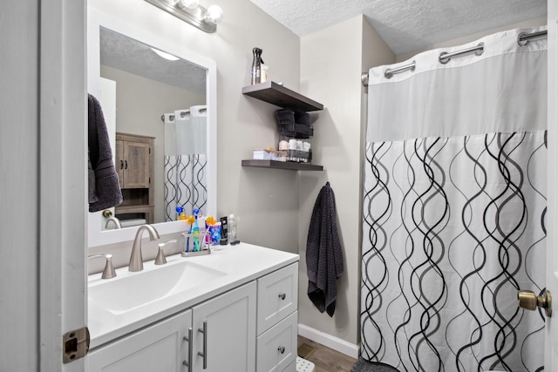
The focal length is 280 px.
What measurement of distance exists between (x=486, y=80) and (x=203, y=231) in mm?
1733

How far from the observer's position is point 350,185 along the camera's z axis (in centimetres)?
200

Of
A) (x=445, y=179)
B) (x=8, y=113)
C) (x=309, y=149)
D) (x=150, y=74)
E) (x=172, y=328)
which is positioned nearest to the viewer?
(x=8, y=113)

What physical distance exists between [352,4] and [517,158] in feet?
4.35

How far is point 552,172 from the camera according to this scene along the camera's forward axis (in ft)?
2.56

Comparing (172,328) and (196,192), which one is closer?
(172,328)

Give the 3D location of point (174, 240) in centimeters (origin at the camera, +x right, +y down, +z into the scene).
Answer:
(-51, 27, 138)

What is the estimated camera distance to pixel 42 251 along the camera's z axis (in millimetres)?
405

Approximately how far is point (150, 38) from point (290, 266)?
1.24 meters

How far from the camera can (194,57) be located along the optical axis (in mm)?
1445

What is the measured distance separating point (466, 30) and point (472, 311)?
1.95 m

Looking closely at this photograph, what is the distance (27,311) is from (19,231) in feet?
0.37

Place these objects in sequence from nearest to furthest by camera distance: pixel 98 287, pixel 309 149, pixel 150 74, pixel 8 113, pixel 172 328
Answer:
1. pixel 8 113
2. pixel 172 328
3. pixel 98 287
4. pixel 150 74
5. pixel 309 149

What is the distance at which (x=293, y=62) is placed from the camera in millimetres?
2152

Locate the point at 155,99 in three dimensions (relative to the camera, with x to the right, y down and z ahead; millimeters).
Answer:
(-584, -409, 1331)

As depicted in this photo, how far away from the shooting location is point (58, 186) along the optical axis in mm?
422

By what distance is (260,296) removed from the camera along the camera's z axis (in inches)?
46.1

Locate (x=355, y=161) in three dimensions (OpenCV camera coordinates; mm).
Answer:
(537, -172, 1977)

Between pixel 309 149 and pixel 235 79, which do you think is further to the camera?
pixel 309 149

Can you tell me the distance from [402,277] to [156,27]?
195 cm

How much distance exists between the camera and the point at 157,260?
1246 mm

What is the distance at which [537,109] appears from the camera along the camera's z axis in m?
1.43

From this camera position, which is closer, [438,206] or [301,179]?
[438,206]
